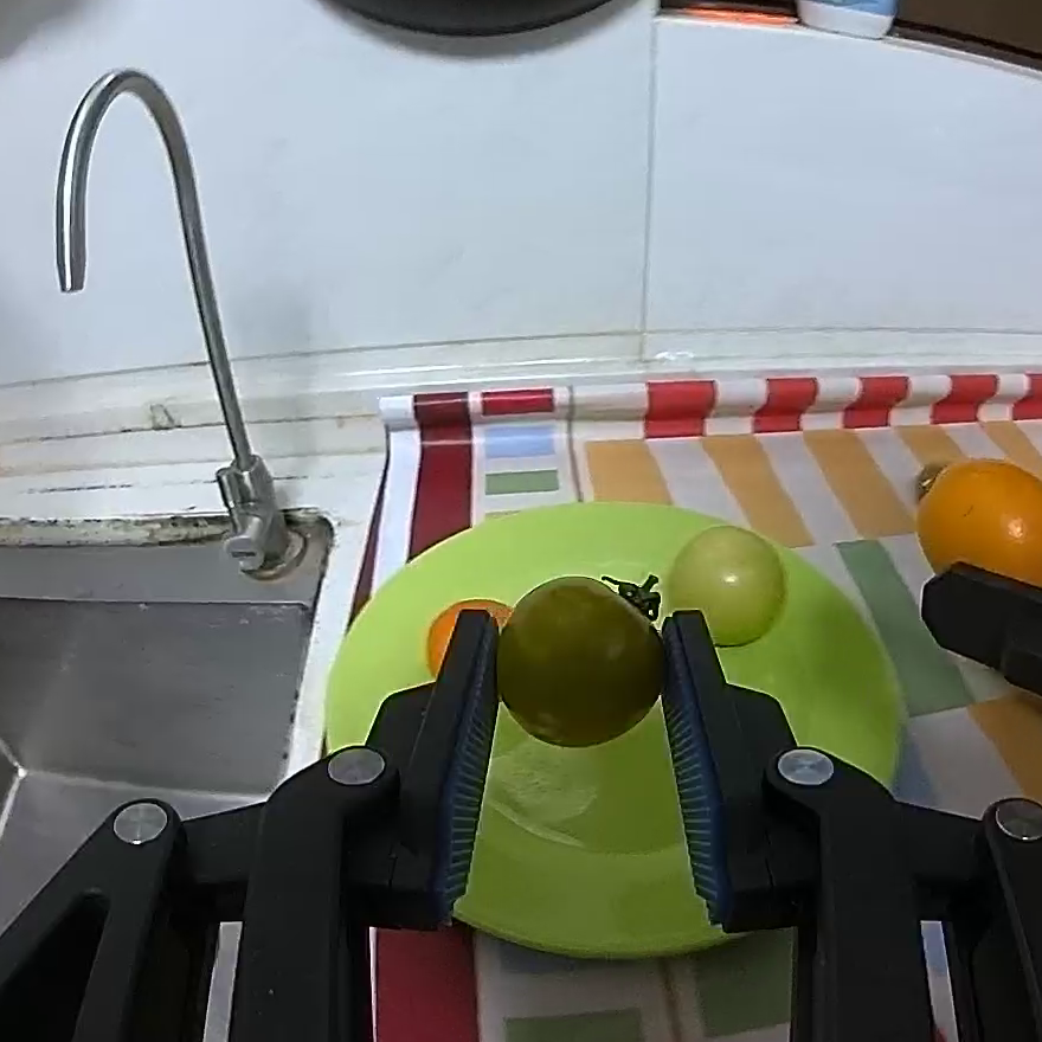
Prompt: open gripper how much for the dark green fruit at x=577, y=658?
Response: 28mm

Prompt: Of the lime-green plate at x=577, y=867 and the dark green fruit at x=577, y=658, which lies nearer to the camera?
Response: the dark green fruit

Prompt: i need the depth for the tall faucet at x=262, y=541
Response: 335mm

